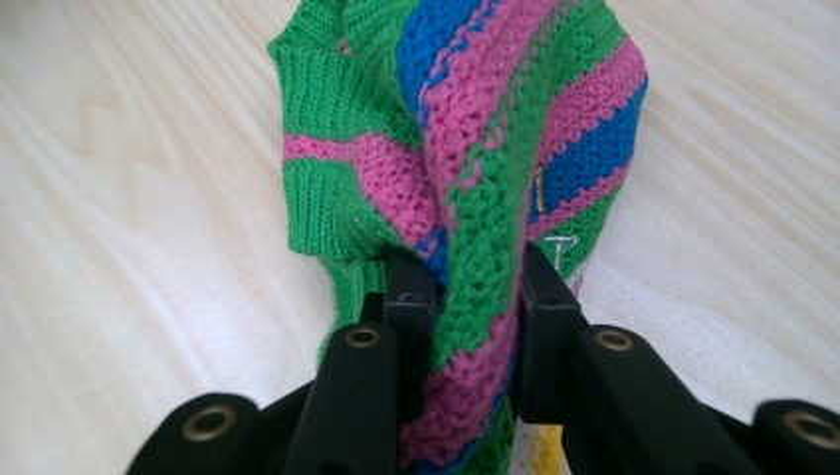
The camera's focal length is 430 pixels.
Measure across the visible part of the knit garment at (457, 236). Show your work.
Actual size ≈ 8.2 cm
Opposite edges: (290, 236), (595, 236)
Size in the image = 595 − 290 = 305 px
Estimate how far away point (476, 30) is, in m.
0.076
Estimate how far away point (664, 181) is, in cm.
14.5
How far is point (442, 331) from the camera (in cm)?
7.2
